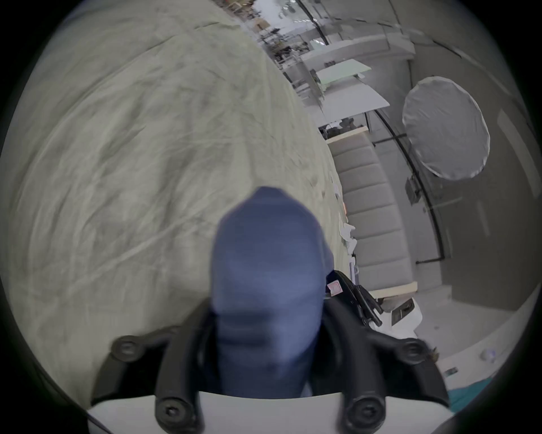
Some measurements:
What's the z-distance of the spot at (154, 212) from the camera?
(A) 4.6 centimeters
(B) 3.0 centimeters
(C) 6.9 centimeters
C
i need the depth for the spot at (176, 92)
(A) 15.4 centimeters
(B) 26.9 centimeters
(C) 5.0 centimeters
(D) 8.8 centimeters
D
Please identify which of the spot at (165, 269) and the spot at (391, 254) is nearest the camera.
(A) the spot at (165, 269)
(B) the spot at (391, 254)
A
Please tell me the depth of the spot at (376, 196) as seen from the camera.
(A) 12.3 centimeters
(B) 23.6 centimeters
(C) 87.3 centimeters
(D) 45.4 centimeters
C
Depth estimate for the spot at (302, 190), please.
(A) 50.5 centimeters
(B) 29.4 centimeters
B
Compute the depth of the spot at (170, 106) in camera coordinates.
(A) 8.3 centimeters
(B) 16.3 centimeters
A
